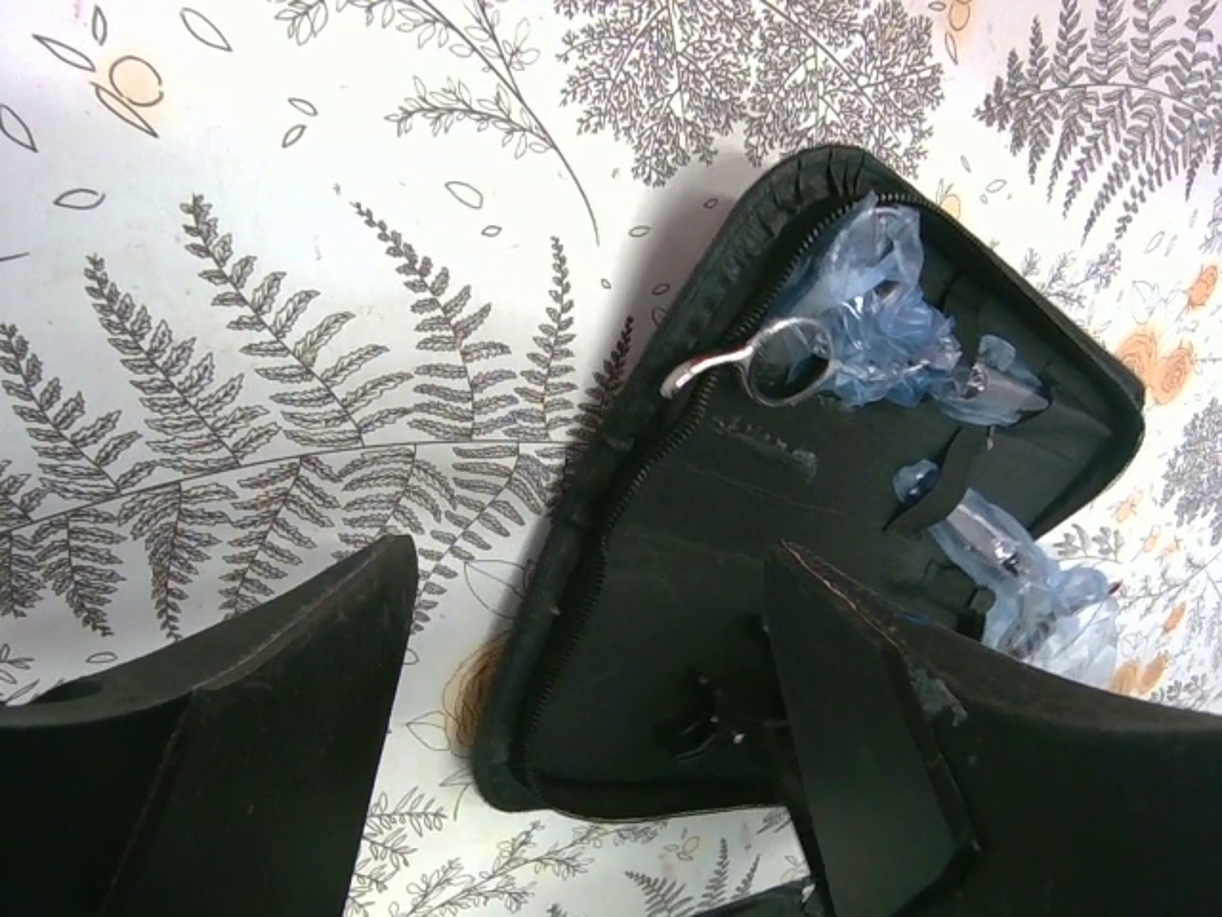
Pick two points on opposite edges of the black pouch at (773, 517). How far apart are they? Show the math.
Actual size ≈ 20.5 cm
Edges: (524, 809), (996, 258)
Apparent size = √((996 - 524)² + (809 - 258)²) = 726 px
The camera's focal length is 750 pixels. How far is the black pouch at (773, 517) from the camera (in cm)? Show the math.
Depth = focal length × actual size / apparent size = 750 × 20.5 / 726 = 21.2 cm
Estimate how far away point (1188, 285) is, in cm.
31.5
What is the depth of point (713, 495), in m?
0.210
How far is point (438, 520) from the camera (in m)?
0.176
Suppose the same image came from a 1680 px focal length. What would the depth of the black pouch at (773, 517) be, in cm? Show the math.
Depth = focal length × actual size / apparent size = 1680 × 20.5 / 726 = 47.4 cm
